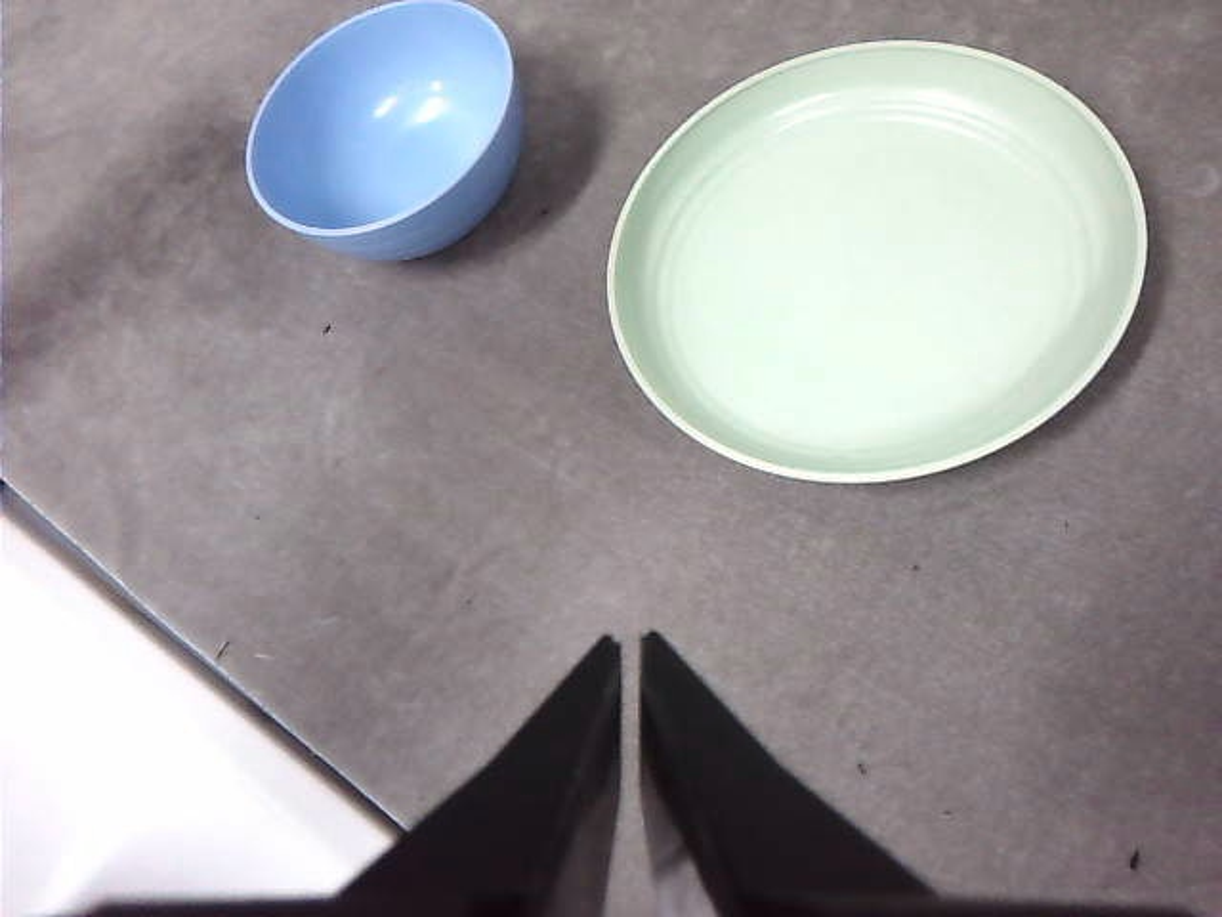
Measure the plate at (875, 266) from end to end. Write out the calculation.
Real size ≈ 19.7 cm
Endpoints: (610, 260), (1144, 260)
Size in the image = 1144 − 610 = 534 px
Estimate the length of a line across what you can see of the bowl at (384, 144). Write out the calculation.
Real size ≈ 13.2 cm
Endpoints: (251, 129), (522, 129)
Size in the image = 522 − 251 = 271 px
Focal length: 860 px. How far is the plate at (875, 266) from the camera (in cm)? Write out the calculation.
Distance from the camera = focal length × real size / size in the image = 860 × 19.7 / 534 = 31.7 cm
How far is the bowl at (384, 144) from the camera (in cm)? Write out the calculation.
Distance from the camera = focal length × real size / size in the image = 860 × 13.2 / 271 = 41.9 cm
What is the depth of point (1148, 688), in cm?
27.2
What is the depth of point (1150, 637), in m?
0.277
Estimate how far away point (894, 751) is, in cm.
28.5
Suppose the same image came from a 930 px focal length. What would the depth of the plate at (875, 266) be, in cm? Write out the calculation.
Distance from the camera = focal length × real size / size in the image = 930 × 19.7 / 534 = 34.3 cm
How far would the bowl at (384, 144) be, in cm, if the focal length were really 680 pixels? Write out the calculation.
Distance from the camera = focal length × real size / size in the image = 680 × 13.2 / 271 = 33.1 cm
